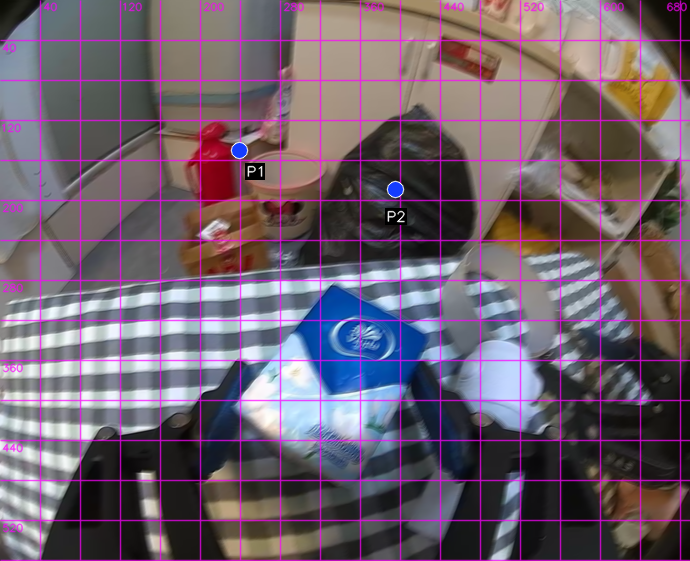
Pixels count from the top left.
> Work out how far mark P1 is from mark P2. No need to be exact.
512 mm.
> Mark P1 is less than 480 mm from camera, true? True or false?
False.
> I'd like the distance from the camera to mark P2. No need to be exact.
631 mm.
